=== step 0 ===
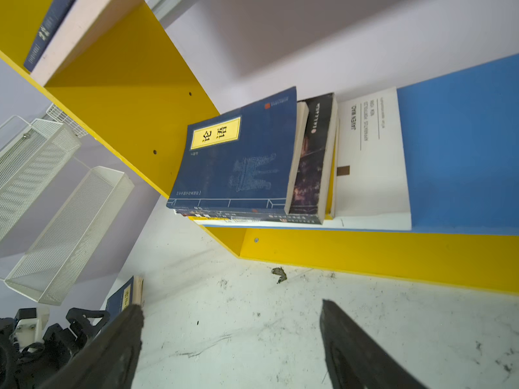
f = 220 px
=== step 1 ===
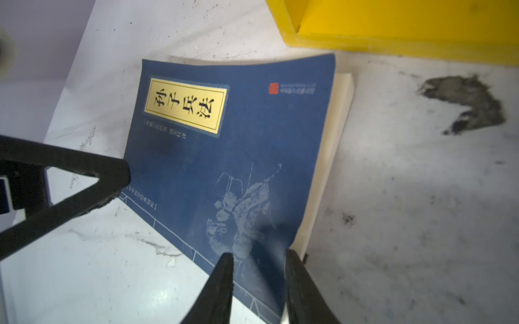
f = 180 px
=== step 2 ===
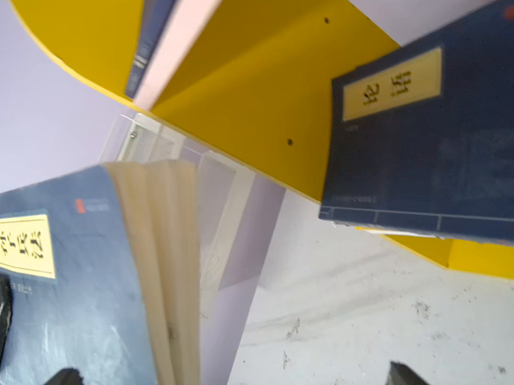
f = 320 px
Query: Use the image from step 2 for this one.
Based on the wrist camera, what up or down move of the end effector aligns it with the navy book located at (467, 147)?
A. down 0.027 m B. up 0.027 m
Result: B. up 0.027 m
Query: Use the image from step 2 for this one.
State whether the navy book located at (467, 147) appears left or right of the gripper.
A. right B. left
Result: A. right
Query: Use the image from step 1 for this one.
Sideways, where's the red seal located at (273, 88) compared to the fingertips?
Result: right 0.012 m
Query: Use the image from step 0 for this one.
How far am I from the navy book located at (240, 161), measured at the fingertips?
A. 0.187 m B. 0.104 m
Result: A. 0.187 m
